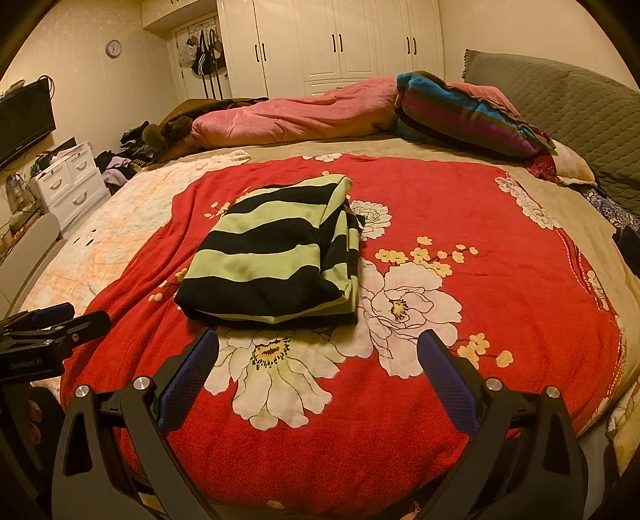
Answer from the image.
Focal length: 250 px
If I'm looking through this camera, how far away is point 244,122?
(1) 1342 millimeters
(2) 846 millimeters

2

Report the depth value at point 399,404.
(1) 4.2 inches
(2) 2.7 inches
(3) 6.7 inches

3

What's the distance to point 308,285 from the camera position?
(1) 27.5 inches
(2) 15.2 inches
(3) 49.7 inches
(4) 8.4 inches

4

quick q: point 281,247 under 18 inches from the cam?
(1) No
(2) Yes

2

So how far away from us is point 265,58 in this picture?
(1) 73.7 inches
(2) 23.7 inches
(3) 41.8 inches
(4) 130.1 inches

1

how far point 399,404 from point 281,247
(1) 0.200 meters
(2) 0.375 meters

1

